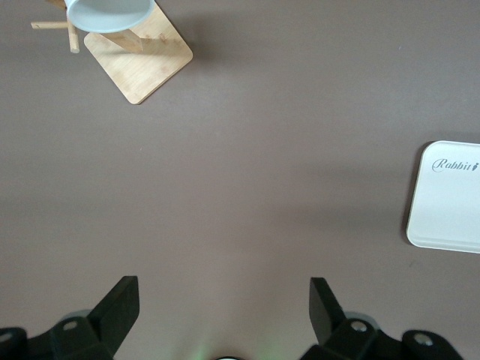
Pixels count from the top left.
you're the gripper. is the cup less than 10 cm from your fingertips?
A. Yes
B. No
B

